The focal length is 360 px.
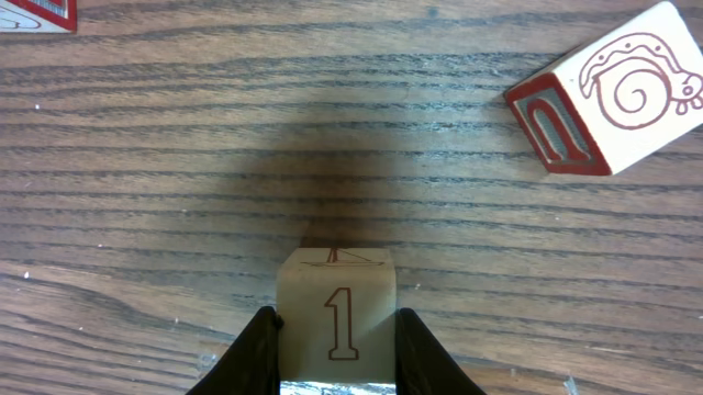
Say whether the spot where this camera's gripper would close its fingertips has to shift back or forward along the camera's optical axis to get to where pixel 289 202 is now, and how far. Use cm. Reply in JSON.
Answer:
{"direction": "forward", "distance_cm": 2.2}

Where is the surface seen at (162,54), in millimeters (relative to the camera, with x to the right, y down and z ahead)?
(-61, -46, 115)

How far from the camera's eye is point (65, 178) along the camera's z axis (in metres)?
0.120

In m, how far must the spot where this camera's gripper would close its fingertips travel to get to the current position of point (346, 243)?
0.030

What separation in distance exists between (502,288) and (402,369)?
5.3cm

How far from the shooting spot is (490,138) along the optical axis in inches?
4.45

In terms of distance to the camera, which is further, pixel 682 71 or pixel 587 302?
pixel 587 302

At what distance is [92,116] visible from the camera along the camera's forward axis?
0.385 ft

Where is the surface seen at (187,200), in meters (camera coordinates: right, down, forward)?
(-0.054, 0.001, 0.119)

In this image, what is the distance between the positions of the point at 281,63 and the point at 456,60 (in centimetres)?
5.5

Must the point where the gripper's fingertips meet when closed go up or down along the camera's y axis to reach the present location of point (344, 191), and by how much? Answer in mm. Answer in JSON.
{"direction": "up", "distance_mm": 36}

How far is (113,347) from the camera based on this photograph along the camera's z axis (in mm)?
124

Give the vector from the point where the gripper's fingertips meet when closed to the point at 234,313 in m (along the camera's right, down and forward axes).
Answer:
(-0.039, 0.005, 0.026)

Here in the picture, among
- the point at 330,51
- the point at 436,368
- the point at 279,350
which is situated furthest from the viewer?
the point at 330,51

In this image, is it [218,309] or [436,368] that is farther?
[218,309]

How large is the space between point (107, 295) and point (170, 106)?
0.226 ft

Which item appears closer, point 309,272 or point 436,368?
point 436,368

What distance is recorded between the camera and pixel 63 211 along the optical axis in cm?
12.1

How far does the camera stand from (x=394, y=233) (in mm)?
117

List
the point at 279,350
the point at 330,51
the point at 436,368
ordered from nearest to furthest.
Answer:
1. the point at 436,368
2. the point at 279,350
3. the point at 330,51

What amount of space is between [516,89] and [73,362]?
0.173 m

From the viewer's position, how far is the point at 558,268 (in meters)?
0.116

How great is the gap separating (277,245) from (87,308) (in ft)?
0.235

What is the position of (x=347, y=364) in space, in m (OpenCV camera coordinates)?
(0.000, 0.040, 0.085)

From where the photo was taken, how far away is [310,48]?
113 millimetres

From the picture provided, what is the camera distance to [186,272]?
12.1cm

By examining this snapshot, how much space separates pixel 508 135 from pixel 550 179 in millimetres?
20
